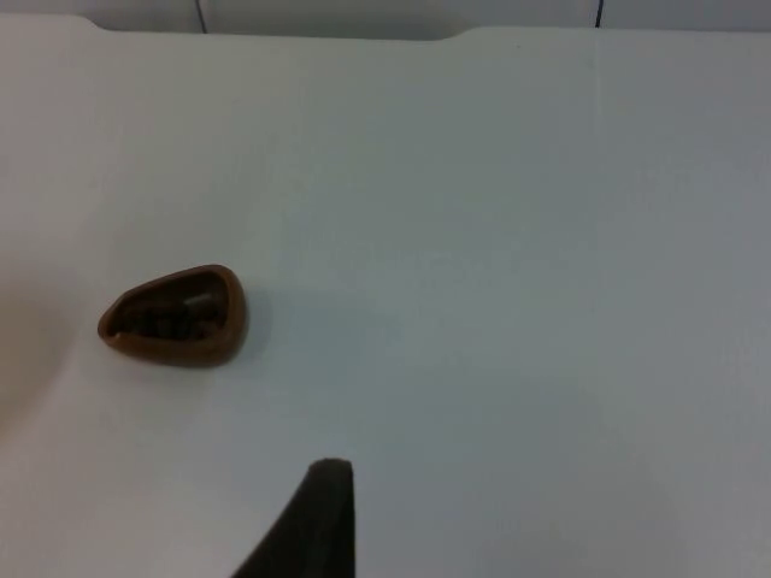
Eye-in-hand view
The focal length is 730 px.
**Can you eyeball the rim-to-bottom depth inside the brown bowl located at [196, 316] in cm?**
roughly 2 centimeters

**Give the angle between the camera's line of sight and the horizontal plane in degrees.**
roughly 49 deg

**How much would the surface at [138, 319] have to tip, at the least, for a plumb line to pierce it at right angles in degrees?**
roughly 20 deg

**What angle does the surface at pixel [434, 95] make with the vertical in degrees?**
roughly 90 deg

